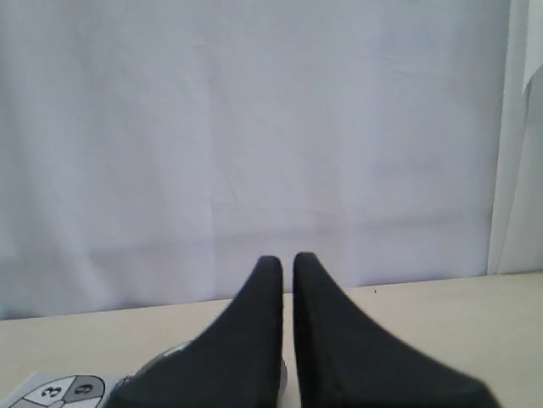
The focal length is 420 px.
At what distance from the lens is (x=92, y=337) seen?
0.67 m

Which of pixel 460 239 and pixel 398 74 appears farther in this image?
pixel 460 239

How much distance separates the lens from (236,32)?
0.64 meters

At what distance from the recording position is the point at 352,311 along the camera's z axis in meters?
0.08

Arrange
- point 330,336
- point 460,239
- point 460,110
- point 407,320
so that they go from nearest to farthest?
point 330,336 < point 407,320 < point 460,110 < point 460,239

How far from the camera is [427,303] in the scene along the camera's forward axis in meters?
0.66

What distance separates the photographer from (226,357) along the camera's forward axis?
66 mm

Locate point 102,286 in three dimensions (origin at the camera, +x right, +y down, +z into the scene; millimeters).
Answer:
(-299, 176, 749)

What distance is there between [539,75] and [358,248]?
38.3 centimetres

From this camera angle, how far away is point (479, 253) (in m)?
0.72

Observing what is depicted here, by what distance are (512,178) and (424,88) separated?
204 mm

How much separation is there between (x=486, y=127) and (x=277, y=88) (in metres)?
0.34

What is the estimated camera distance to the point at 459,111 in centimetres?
66.6

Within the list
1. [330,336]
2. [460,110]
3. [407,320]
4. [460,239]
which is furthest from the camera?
[460,239]

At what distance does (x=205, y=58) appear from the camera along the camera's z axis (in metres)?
0.65

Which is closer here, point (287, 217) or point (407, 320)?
point (407, 320)

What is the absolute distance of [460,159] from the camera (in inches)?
26.91

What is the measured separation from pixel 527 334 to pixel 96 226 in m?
0.67

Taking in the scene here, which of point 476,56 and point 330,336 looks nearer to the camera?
point 330,336

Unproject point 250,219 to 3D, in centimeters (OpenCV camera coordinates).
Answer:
(-3.4, 5.6, 71.4)

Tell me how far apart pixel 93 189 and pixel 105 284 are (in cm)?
17.4

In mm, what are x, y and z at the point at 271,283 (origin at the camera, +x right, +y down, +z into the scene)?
(0, 22, 97)

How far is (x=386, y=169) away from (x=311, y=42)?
23.5 centimetres
